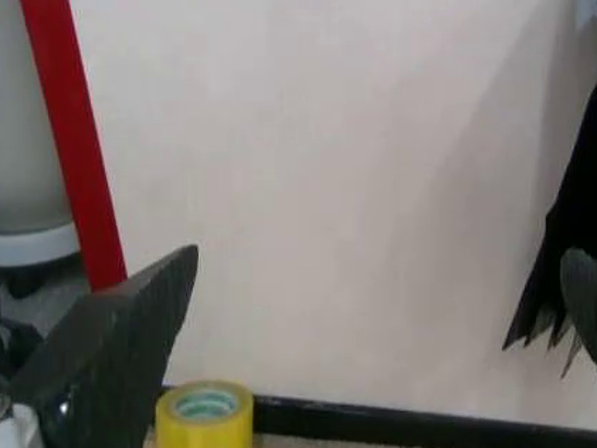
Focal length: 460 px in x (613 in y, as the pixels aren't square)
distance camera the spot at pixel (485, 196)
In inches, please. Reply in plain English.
Looking through the camera, the spot at pixel (485, 196) is about 18.7 inches away.

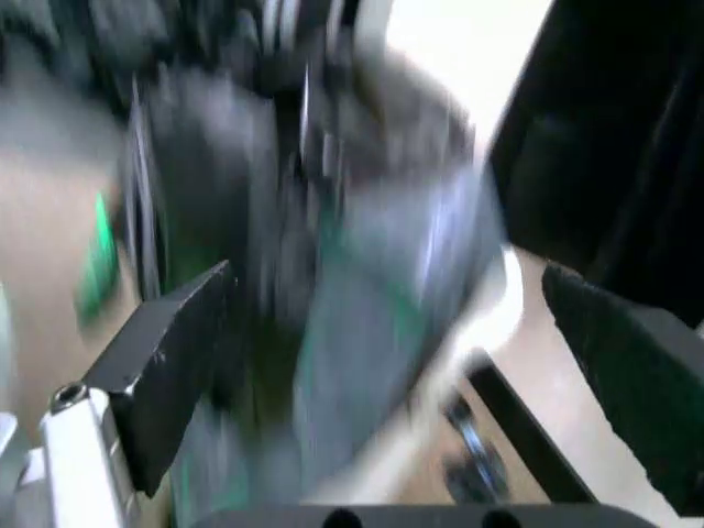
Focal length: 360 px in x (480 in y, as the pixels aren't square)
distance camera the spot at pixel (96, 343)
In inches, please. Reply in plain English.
Looking through the camera, the spot at pixel (96, 343) is about 16.1 inches away.

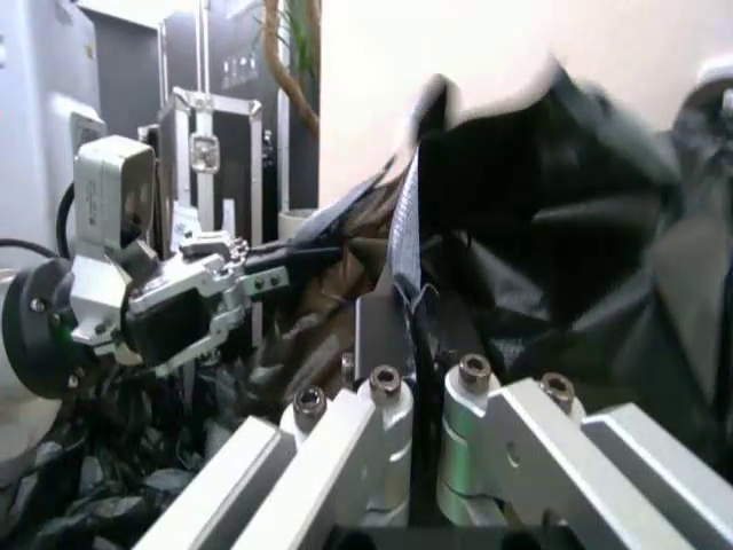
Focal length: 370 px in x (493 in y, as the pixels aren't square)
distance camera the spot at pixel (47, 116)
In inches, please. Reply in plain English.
Looking through the camera, the spot at pixel (47, 116) is about 48.8 inches away.

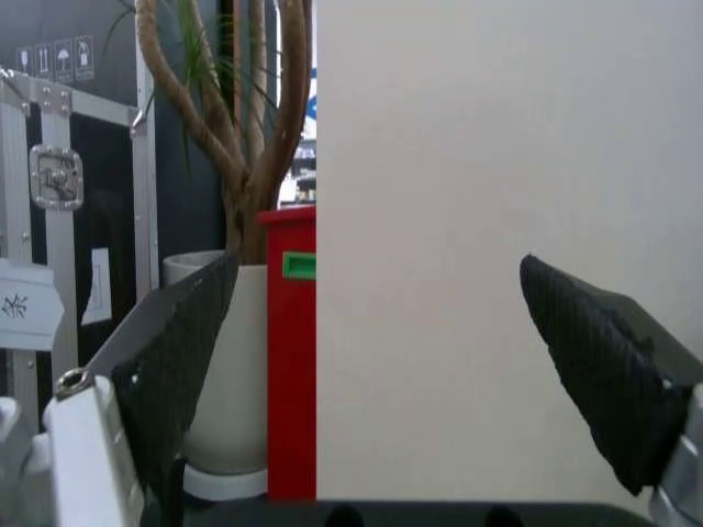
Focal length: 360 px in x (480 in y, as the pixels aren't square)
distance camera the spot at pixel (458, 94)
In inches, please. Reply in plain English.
Looking through the camera, the spot at pixel (458, 94) is about 18.2 inches away.

